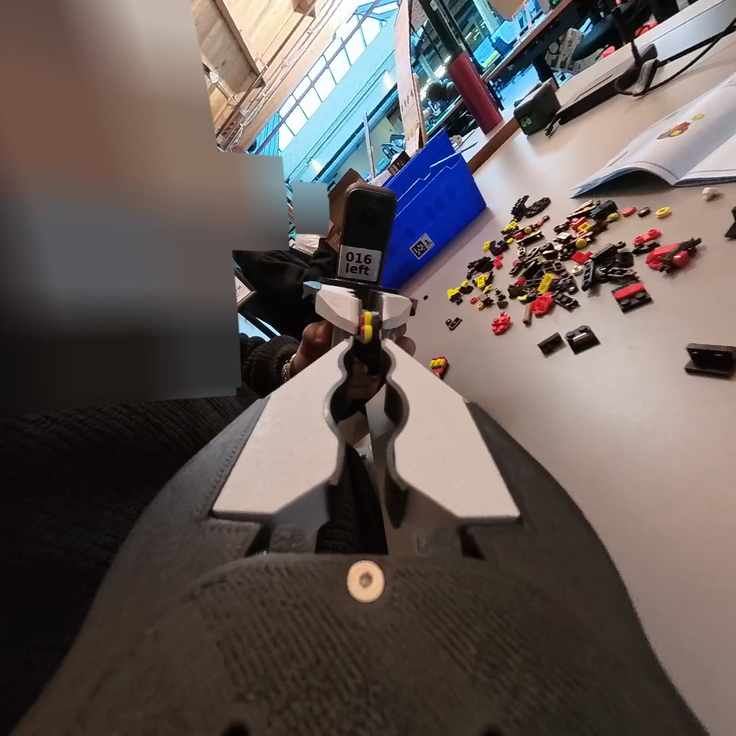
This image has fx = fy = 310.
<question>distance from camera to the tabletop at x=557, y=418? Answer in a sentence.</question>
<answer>From where the picture was taken, the tabletop at x=557, y=418 is about 190mm away.</answer>
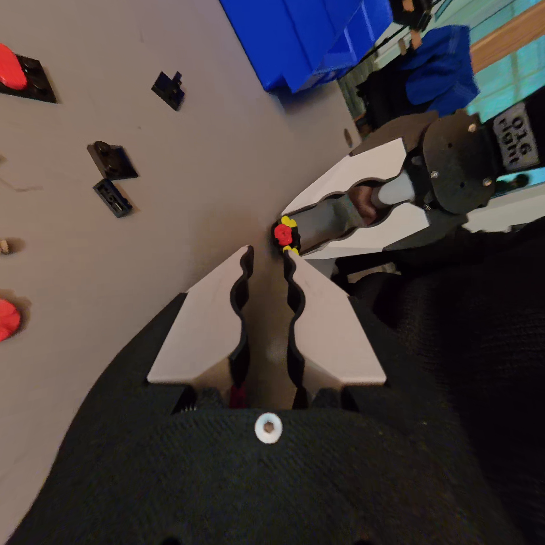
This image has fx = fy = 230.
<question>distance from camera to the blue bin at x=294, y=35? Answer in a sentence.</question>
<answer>From where the picture was taken, the blue bin at x=294, y=35 is about 190mm away.</answer>
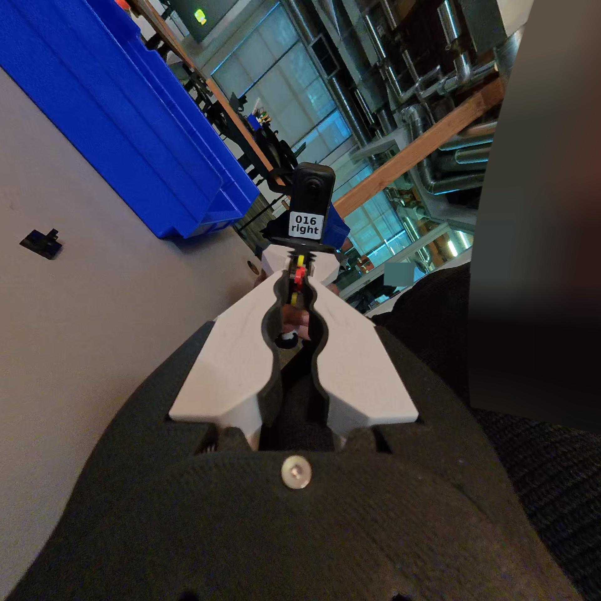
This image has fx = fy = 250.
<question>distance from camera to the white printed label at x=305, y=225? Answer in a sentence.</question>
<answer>From where the picture was taken, the white printed label at x=305, y=225 is about 297mm away.</answer>
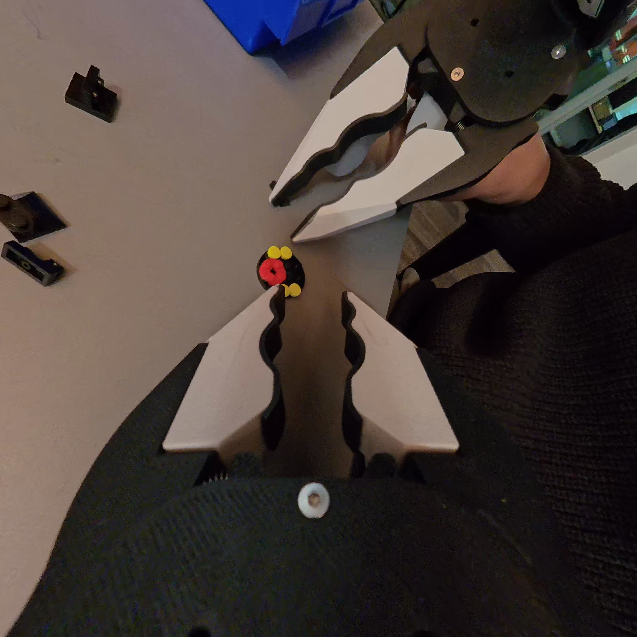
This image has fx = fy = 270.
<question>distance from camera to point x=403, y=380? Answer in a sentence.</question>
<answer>From where the picture was taken, point x=403, y=380 is about 81mm away.</answer>
